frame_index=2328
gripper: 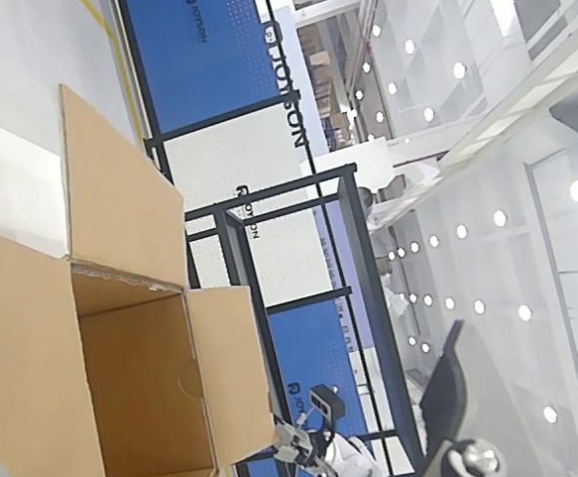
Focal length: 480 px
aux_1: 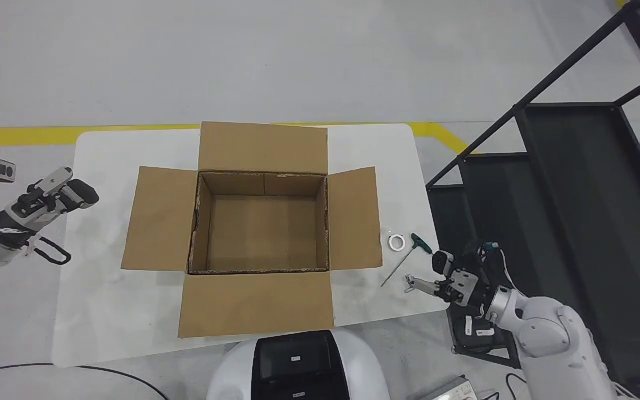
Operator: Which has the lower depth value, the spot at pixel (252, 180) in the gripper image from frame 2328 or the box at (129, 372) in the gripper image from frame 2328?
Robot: the box at (129, 372) in the gripper image from frame 2328
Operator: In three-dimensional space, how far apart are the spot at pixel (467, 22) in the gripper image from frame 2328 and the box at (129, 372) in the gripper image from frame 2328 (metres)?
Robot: roughly 5.56 metres
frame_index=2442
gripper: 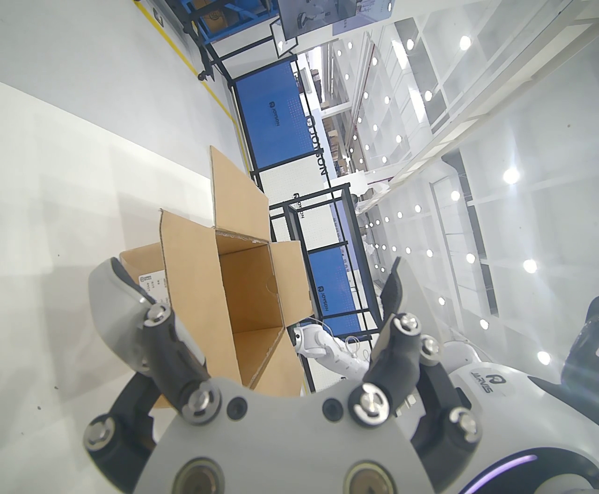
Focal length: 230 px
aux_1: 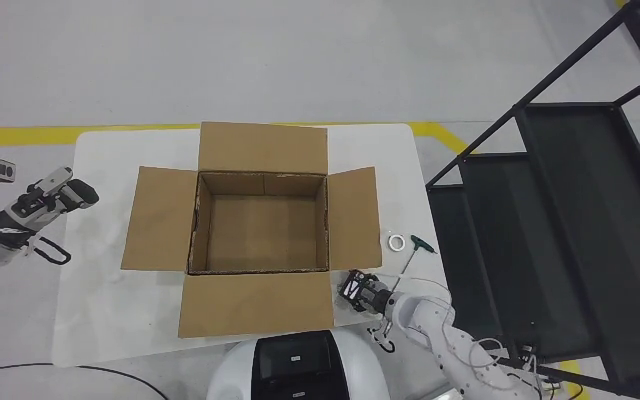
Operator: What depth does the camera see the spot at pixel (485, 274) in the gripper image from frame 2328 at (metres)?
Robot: roughly 6.16 metres
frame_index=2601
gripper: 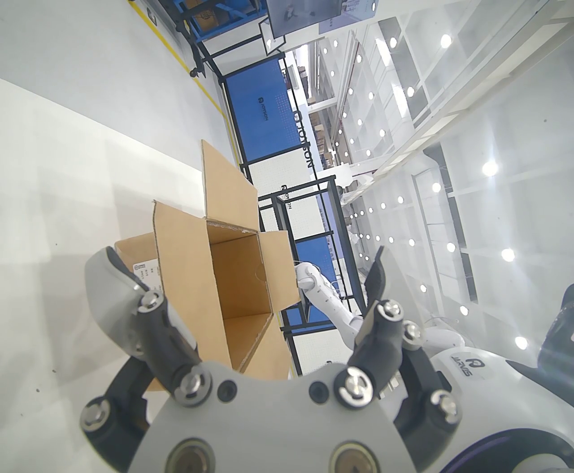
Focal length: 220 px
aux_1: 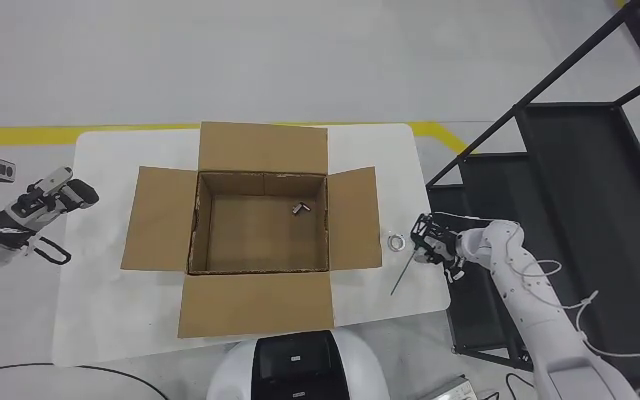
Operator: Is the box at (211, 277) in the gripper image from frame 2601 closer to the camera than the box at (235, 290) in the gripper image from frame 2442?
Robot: yes
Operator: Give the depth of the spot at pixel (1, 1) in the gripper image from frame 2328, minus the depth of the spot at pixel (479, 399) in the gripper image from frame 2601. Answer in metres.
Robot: 1.50 metres
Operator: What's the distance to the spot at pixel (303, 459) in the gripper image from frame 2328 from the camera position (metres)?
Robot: roughly 0.79 metres
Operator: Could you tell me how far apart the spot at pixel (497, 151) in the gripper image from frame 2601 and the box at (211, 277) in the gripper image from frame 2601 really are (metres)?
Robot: roughly 5.04 metres
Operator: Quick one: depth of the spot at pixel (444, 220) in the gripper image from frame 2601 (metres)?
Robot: roughly 4.42 metres
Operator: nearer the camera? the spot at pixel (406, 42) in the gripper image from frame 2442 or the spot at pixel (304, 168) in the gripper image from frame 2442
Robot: the spot at pixel (304, 168) in the gripper image from frame 2442
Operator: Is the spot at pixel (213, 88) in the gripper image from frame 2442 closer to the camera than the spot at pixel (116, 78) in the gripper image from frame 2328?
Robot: yes
